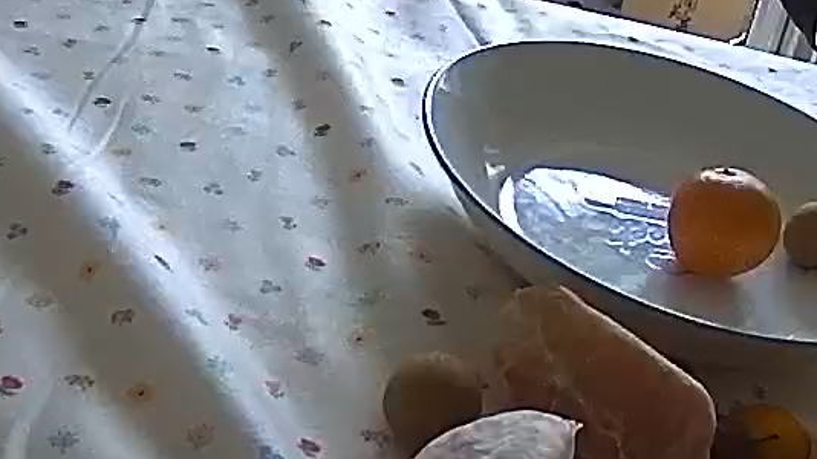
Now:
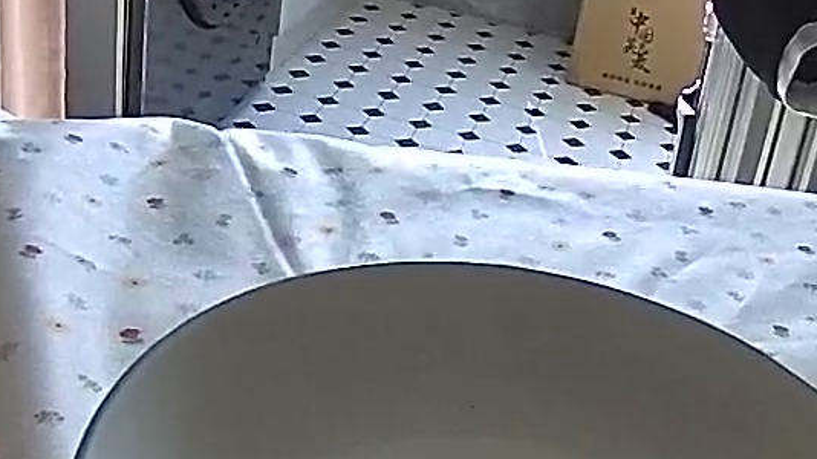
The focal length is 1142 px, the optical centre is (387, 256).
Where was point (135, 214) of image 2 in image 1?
[379, 19]
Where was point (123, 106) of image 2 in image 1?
hidden
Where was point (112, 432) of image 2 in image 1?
[440, 96]
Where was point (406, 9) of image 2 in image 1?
out of view
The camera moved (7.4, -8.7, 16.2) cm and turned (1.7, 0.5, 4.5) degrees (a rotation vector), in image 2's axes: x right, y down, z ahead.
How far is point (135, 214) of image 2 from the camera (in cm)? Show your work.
Same point in image 1: (379, 19)
Lens distortion: small
With the camera's turn undone = (379, 19) rotated by (-1.7, -0.5, -4.5) degrees = (352, 56)
Shift in x = 352 - 135 = 217 px
Pixels from centre = 352 - 387 = -35 px
Depth = (focal length × move right - pixels from centre × move ahead) / shift = (1142 × 7.4 - (-35) × 16.2) / 217 = (8450.8 - (-567)) / 217 = 9017.8 / 217 = 41.6 cm
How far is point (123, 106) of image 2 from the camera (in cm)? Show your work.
Same point in image 1: hidden, so can't triangulate
Depth ≈ 170.8 cm
